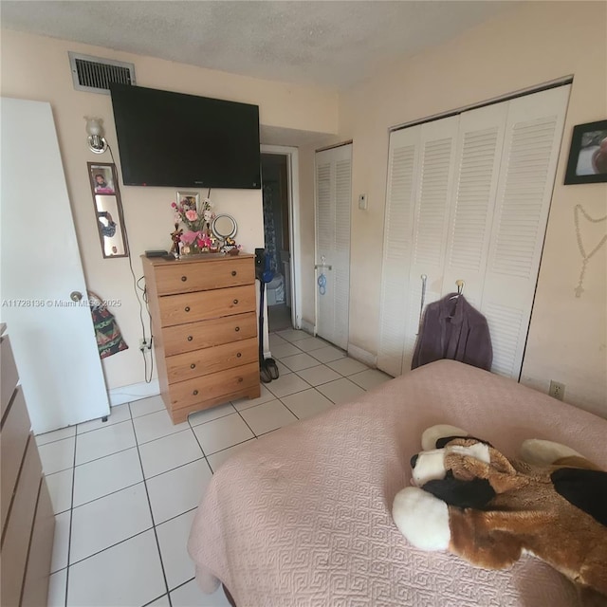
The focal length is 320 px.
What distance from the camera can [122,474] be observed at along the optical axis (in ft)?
6.04

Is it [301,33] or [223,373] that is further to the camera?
[223,373]

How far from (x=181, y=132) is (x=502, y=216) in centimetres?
217

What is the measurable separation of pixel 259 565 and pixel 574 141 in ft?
7.14

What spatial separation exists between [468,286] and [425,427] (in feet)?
3.92

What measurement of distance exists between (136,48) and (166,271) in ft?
4.77

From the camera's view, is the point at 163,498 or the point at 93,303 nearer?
the point at 163,498

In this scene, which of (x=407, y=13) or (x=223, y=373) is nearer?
(x=407, y=13)

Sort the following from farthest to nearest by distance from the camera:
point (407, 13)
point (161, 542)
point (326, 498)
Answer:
point (407, 13) > point (161, 542) > point (326, 498)

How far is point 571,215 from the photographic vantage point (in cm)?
161

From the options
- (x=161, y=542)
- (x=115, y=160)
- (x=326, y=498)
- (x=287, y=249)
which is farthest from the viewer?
(x=287, y=249)

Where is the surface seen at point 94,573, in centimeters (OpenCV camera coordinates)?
(-87, 113, 133)

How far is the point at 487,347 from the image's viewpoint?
204 centimetres

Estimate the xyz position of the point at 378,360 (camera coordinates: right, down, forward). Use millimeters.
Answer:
(699, 532, 2961)

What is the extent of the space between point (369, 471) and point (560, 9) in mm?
2270

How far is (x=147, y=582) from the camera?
4.27 feet

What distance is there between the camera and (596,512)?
80cm

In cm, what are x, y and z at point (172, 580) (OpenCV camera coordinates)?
(-54, 114, 131)

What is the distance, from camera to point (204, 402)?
2330 mm

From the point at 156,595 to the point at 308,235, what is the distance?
10.2 ft

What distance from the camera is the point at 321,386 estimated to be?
2764mm

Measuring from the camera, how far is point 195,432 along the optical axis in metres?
2.20

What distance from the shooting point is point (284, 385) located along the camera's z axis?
2787 mm
